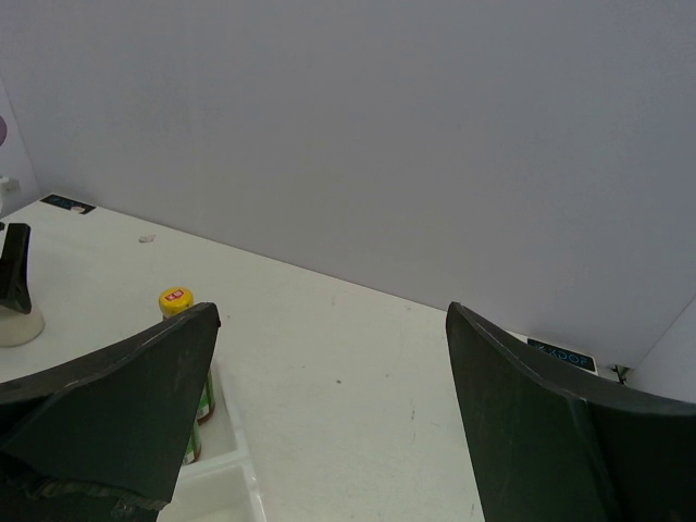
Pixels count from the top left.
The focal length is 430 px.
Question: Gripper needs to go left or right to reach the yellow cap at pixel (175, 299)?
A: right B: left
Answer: B

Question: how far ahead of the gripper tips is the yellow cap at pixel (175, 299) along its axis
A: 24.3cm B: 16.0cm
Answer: B

